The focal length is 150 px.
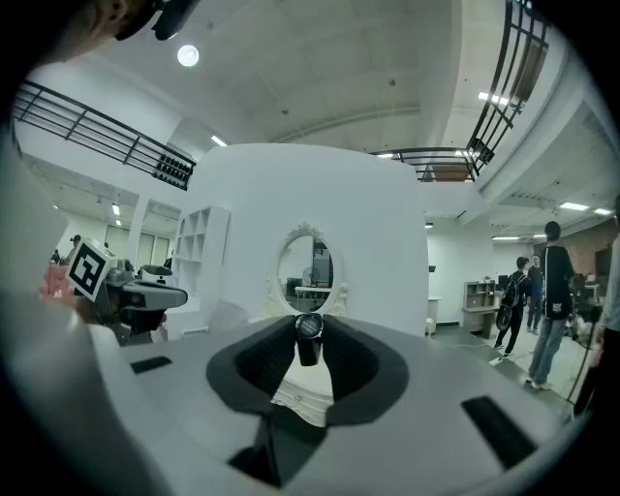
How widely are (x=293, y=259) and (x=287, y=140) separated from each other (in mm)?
5283

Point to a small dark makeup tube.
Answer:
[308,350]

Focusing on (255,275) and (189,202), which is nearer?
(255,275)

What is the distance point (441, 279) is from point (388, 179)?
2852 millimetres

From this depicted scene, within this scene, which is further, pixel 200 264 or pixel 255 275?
pixel 200 264

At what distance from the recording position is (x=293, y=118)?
12.473 feet

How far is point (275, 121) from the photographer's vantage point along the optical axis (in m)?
3.924

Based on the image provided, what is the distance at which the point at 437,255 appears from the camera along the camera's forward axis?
2.530 metres

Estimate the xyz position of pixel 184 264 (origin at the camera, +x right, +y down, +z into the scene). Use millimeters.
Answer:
(-1677, 255, 1591)

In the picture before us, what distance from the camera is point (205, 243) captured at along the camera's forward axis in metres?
1.337

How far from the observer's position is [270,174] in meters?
1.445

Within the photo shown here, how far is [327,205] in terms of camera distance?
1092mm

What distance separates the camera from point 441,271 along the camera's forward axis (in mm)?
2434

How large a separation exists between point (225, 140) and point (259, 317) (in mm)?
5375

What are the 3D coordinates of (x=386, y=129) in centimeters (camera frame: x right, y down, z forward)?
(234.5, -361.4, 351.5)

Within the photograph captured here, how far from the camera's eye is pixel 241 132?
400.0cm

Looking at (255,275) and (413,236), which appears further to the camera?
(255,275)

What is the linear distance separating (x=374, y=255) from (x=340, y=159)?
852 mm
